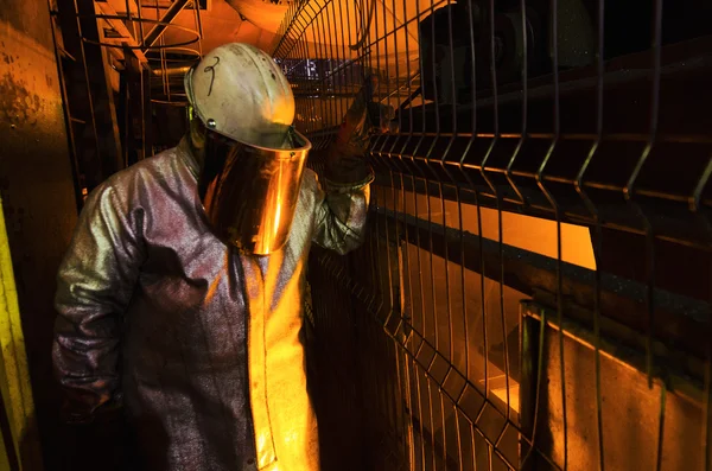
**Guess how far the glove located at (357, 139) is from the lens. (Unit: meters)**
1.37 metres

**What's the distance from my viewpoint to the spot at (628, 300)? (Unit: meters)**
0.77 metres

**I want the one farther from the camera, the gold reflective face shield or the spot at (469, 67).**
The gold reflective face shield

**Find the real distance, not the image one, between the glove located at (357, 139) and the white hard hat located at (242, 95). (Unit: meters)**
0.28 metres

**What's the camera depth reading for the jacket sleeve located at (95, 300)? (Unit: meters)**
1.37 metres

